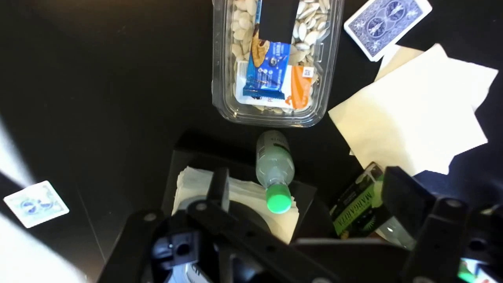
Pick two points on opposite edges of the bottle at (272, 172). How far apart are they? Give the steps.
Actual size: about 4.5 cm
Opposite edges: (256, 176), (294, 167)
Apparent size = sqrt((294 - 256)^2 + (176 - 167)^2) = 39 px
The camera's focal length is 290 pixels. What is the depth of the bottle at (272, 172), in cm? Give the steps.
Depth = focal length * actual size / apparent size = 290 * 4.5 / 39 = 33.5 cm
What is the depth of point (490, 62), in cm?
39.2
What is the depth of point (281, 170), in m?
0.320
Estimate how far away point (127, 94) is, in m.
0.421
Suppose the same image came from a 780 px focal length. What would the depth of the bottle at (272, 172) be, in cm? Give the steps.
Depth = focal length * actual size / apparent size = 780 * 4.5 / 39 = 90.0 cm
